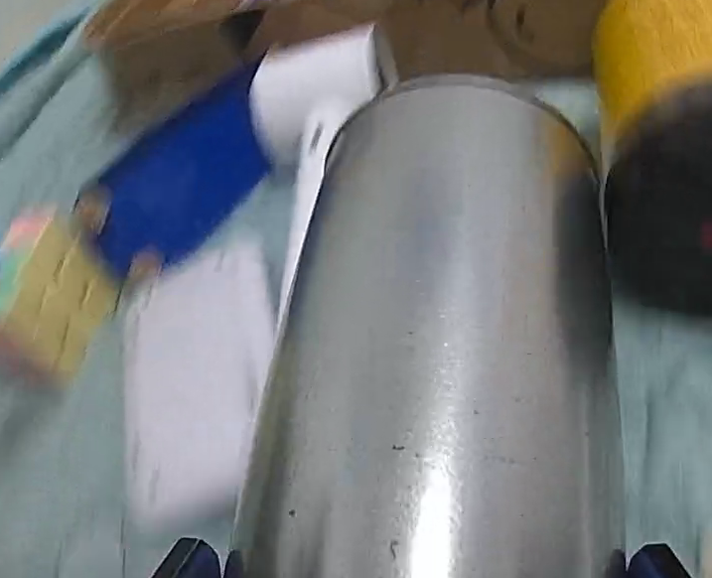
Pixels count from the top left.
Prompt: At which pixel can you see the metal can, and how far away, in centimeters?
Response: column 427, row 387, 10.0 centimeters

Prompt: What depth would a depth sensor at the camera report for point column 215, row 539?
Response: 18.2 centimeters

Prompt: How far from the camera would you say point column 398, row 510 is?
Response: 8.8 centimeters

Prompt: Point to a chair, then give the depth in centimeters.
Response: no chair in view

